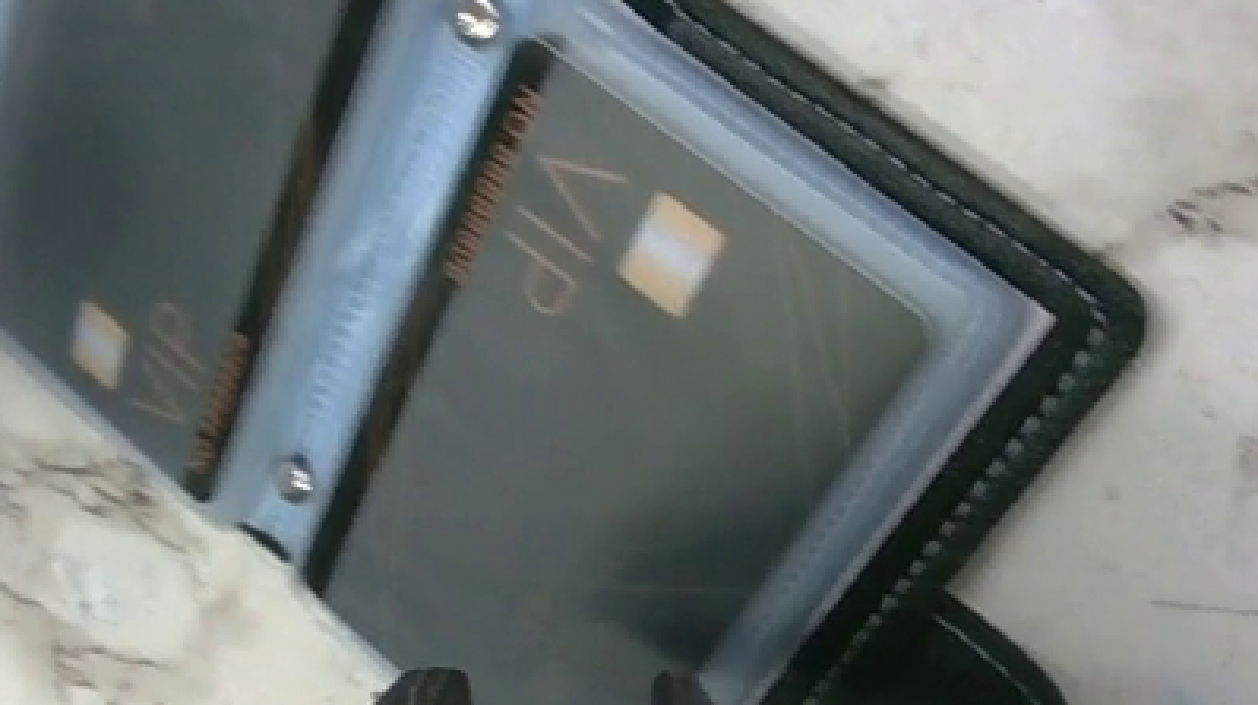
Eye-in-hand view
Let me check the distance from the dark credit card seen at (649, 368) to the black card holder seen at (899, 662). Round it. Use a full sentence.
Answer: The Euclidean distance from the dark credit card seen at (649, 368) to the black card holder seen at (899, 662) measures 4 centimeters.
Guess how far the black card holder seen at (899, 662) is from the lens. Round it. Use a full sentence.
Answer: Seen from the camera, the black card holder seen at (899, 662) lies at a depth of 16 centimeters.
Not the length, the width: how wide is the dark credit card seen at (649, 368)? Round it. Use a full sentence.
Answer: The width of the dark credit card seen at (649, 368) is 5 centimeters.
